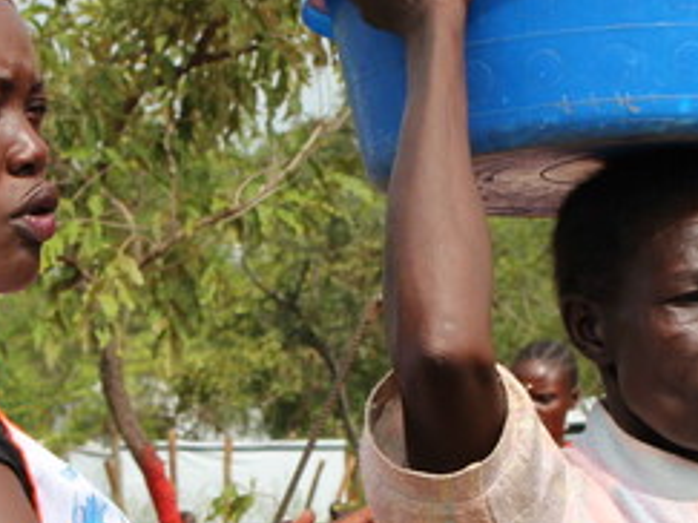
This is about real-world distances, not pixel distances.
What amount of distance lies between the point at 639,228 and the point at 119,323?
3.63 metres

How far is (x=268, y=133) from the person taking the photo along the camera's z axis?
530cm

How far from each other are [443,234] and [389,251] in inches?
2.1

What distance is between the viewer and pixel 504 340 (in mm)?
19345

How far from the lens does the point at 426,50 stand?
164cm

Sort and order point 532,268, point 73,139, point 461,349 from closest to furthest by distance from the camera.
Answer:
point 461,349
point 73,139
point 532,268

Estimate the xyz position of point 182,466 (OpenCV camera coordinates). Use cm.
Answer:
(-210, 260, 2520)

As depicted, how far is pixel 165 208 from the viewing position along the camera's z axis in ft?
17.7

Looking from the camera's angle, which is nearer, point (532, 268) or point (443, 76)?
point (443, 76)

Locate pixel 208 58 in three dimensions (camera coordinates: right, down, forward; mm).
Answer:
(-363, -523, 5202)

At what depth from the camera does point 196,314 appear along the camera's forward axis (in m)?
5.33

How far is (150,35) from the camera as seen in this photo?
5.17 m

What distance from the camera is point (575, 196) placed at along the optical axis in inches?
76.3

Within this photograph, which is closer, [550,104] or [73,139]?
[550,104]

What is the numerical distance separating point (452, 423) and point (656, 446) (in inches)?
15.8

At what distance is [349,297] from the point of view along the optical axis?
734 inches

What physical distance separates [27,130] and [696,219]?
0.62 metres

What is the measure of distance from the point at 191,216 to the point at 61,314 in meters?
0.45

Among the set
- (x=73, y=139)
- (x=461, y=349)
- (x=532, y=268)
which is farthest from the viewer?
(x=532, y=268)

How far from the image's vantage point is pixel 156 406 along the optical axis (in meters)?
17.0

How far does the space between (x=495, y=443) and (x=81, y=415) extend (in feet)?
50.2

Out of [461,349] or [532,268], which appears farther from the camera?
[532,268]

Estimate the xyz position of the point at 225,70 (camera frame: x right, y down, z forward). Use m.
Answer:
(-0.32, -0.49, 5.19)
